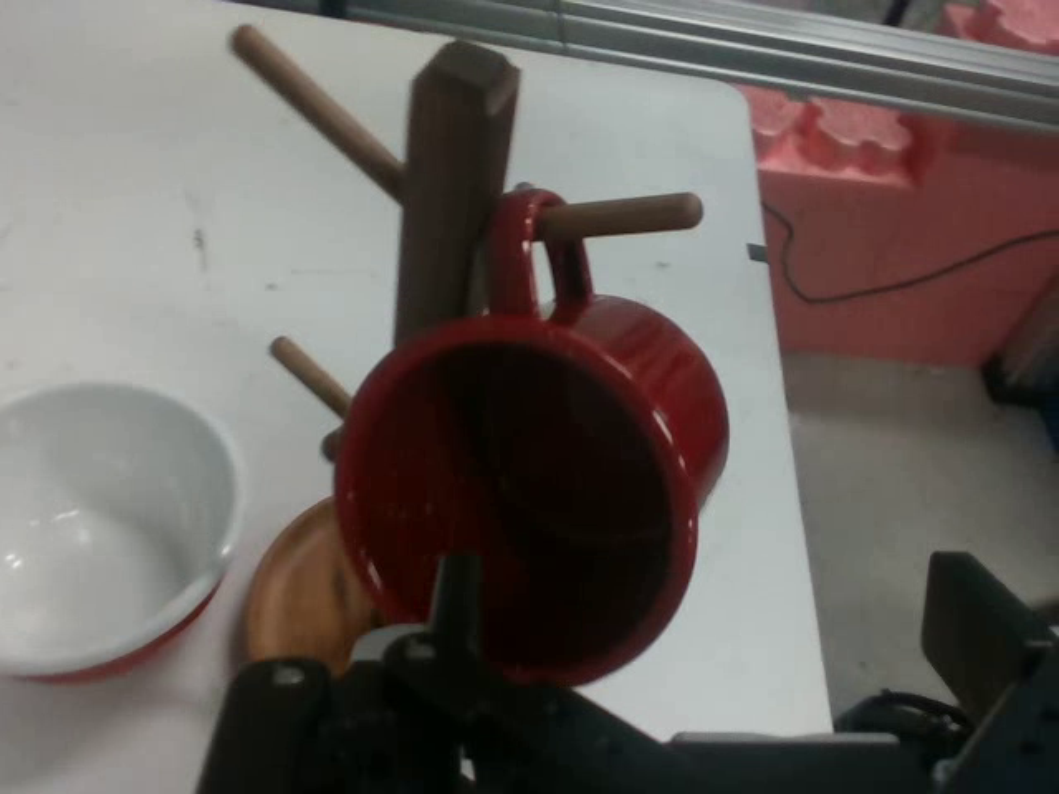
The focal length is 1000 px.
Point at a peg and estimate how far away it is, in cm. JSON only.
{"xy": [621, 215], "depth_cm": 25.6}
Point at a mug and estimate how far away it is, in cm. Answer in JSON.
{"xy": [530, 497], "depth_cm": 33.5}
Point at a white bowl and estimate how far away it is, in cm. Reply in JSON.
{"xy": [98, 530], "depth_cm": 50.6}
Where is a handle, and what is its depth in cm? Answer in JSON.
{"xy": [523, 248], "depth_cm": 26.1}
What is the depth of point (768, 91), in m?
1.27
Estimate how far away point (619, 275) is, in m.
0.69
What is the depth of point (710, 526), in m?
0.57
